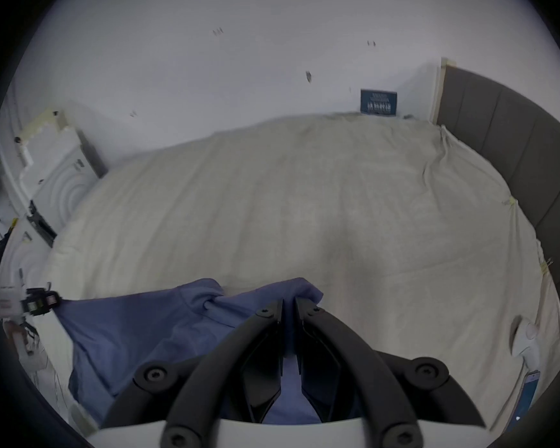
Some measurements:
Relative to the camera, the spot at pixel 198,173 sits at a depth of 49.8cm.
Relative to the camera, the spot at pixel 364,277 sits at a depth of 23.1cm.
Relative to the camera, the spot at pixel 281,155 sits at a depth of 47.1cm.
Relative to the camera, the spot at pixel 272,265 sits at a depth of 27.2cm.
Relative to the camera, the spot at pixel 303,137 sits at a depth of 52.5cm.
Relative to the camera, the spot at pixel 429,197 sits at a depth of 28.5cm.
